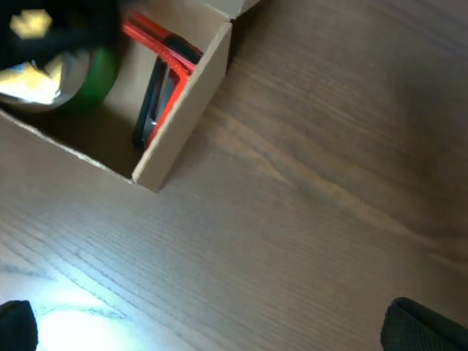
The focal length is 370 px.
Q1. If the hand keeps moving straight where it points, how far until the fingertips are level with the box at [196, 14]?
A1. Close to 0.224 m.

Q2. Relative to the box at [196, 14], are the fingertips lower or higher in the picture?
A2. In the picture, the fingertips appear lower than the box at [196, 14].

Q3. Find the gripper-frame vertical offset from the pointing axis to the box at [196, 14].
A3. You'd move 0.080 m up.

